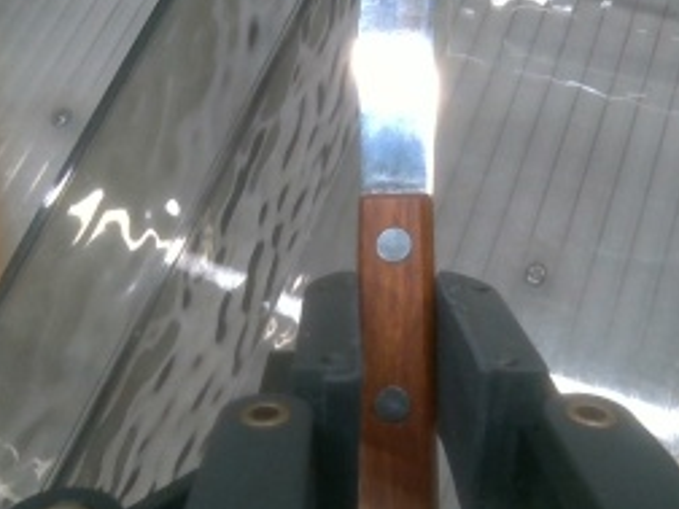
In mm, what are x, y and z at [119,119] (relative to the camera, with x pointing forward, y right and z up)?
(139, -52, 32)

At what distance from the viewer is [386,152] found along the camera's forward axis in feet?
0.312

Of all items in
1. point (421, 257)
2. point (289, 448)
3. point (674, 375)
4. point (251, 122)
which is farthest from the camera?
point (674, 375)

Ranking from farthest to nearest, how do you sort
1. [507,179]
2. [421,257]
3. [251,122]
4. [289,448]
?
1. [507,179]
2. [251,122]
3. [421,257]
4. [289,448]

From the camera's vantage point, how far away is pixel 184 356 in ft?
0.450

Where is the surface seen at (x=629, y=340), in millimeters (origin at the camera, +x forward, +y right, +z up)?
(176, 88, -26)

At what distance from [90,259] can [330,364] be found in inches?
3.70

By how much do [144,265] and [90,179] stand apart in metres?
0.039

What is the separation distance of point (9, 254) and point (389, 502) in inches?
7.04

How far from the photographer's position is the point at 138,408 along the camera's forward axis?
0.123 m

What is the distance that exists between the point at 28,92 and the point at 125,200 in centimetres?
11.8

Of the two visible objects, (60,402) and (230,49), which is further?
(230,49)

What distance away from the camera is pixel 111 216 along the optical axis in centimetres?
14.7

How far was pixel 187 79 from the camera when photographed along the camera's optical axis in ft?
0.529

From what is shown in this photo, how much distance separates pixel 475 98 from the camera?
213 millimetres

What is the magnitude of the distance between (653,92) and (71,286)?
19.7 cm

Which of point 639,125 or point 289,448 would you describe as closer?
point 289,448

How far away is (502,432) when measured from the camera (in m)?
0.070

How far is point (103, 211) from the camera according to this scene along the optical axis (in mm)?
143

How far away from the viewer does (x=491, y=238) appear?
0.631 ft

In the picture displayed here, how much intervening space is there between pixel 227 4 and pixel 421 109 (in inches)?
3.89

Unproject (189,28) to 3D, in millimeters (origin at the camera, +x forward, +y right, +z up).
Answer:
(155, -39, 59)

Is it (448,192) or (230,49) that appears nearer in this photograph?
(230,49)
